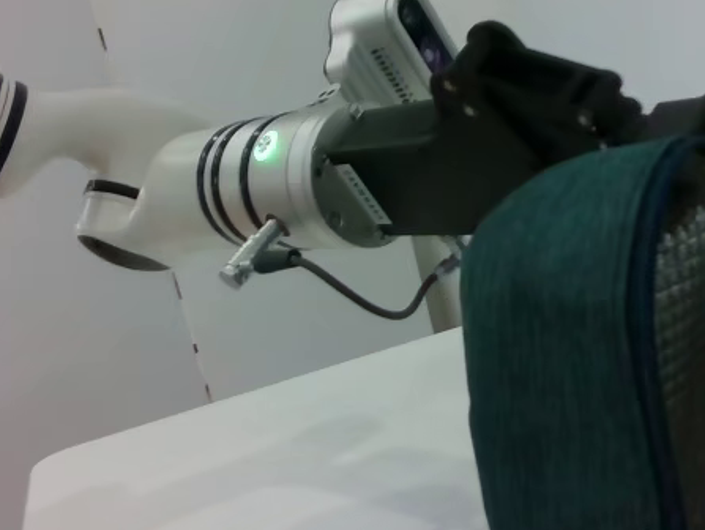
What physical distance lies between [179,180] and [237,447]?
29.3 centimetres

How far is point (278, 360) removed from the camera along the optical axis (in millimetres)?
1669

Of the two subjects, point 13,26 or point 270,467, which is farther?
point 13,26

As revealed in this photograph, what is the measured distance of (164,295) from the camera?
5.347ft

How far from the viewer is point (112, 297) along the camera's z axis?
1.615m

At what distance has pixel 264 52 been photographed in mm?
1549

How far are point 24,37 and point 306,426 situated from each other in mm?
1096

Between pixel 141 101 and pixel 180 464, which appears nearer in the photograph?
pixel 141 101

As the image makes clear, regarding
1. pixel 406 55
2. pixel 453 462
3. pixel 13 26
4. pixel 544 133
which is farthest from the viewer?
pixel 13 26

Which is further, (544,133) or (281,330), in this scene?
(281,330)

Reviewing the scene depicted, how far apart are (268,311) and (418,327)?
0.874ft

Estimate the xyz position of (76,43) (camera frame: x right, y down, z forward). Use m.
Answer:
(-0.434, -0.350, 1.550)

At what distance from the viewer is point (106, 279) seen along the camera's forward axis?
1.609 metres

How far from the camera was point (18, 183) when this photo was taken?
0.447 metres

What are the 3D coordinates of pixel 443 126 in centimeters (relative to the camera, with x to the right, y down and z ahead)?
(2.9, -4.3, 29.8)

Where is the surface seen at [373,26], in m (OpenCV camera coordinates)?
(0.008, -0.095, 0.383)

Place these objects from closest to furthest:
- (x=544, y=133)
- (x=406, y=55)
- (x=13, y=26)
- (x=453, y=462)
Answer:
(x=544, y=133) → (x=406, y=55) → (x=453, y=462) → (x=13, y=26)

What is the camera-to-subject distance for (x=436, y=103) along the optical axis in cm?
29.5

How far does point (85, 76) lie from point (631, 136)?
55.49 inches

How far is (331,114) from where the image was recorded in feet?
1.145

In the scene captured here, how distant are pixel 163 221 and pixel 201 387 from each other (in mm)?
1274

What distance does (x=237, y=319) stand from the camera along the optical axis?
1643 mm

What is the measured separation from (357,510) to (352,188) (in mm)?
224
